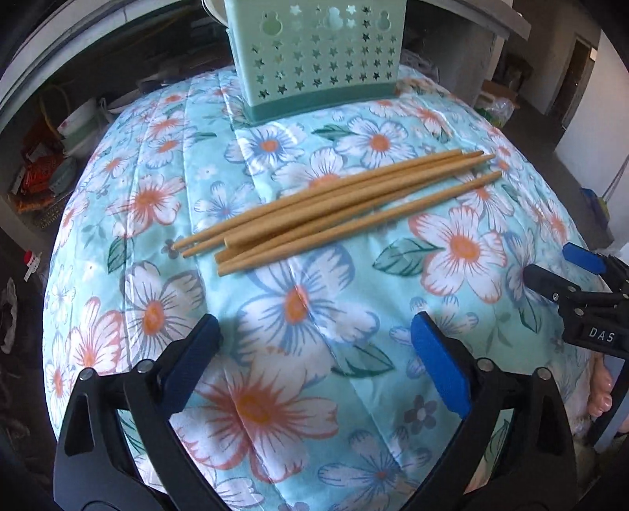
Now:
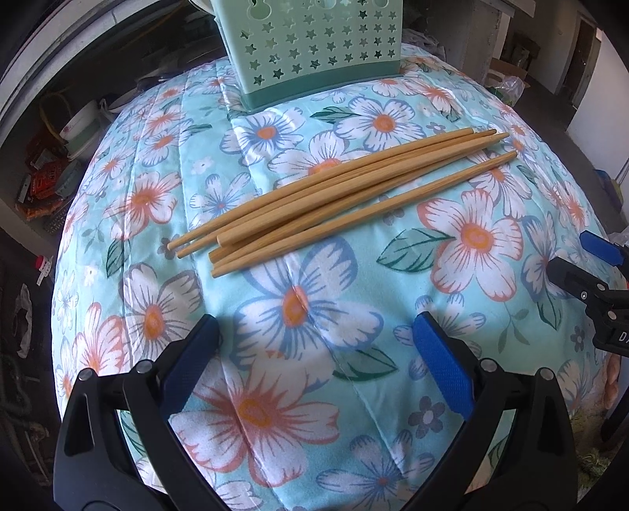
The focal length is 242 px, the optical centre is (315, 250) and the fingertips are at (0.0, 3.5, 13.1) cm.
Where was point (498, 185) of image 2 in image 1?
[483, 203]
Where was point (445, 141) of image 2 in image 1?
[435, 161]
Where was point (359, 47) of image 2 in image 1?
[360, 68]
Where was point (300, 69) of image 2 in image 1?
[303, 86]
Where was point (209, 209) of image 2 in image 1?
[214, 214]
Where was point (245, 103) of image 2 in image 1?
[248, 115]
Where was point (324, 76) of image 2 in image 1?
[325, 95]
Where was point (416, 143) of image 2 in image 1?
[408, 162]
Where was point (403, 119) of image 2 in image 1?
[397, 139]
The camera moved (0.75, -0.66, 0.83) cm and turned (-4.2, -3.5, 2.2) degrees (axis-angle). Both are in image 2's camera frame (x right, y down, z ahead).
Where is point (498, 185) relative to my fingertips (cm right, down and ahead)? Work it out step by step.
Same point in image 1: (483, 203)
Lens distortion: too large to triangulate
Estimated depth ≈ 12.8 cm
Right of the camera ≈ 12.7 cm
Down from the camera ≈ -4.5 cm
Offset = (right, down, depth) − fingertips = (12.7, -4.5, 12.8) − (0.0, 3.5, 13.1) = (12.7, -8.0, -0.3) cm
Would closing now pinch that exact spot? no
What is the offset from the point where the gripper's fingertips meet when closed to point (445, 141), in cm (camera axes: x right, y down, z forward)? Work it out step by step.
Same point in image 1: (435, 161)
Lens distortion: too large to triangulate
Estimated depth ≈ 14.5 cm
Right of the camera ≈ 9.4 cm
Down from the camera ≈ -7.9 cm
Offset = (right, down, depth) − fingertips = (9.4, -7.9, 14.5) − (0.0, 3.5, 13.1) = (9.4, -11.4, 1.4) cm
Would closing now pinch that exact spot? no
